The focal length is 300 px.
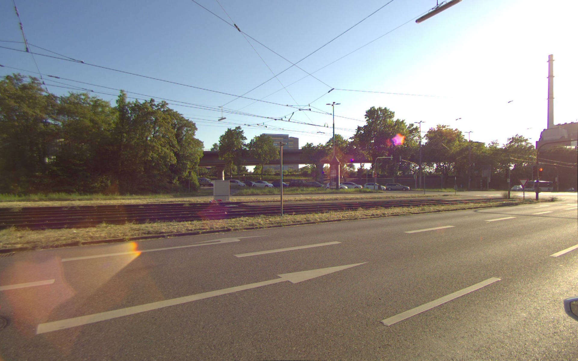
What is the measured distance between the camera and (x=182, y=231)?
8.82 m

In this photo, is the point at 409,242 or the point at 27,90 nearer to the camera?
the point at 409,242

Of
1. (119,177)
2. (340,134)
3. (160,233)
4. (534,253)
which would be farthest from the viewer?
(340,134)

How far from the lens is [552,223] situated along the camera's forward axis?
37.2 feet

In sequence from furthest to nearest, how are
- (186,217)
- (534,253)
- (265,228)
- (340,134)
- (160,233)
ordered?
1. (340,134)
2. (186,217)
3. (265,228)
4. (160,233)
5. (534,253)

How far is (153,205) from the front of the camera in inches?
714

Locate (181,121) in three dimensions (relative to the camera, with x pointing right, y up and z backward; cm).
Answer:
(-1520, 812, -4123)

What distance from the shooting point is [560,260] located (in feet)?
19.2

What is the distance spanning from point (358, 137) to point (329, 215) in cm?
5639

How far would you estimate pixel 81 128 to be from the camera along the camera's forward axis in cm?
3537

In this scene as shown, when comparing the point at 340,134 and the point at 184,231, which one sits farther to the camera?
the point at 340,134

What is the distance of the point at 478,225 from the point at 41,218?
15607 mm

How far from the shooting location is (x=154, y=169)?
140 feet

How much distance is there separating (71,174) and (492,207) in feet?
125

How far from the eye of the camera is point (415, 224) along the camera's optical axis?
10610mm

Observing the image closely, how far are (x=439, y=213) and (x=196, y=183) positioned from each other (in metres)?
37.9

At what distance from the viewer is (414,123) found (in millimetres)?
69667

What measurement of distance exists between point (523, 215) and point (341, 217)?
8.97 m

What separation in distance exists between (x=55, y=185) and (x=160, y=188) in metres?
10.00

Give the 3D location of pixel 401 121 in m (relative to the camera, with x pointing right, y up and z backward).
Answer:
(23.54, 12.46, -63.28)

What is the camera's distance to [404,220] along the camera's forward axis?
11.7 m

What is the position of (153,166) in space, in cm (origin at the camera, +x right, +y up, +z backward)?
(-2014, 230, -4317)

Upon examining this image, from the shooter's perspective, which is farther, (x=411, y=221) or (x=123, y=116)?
(x=123, y=116)
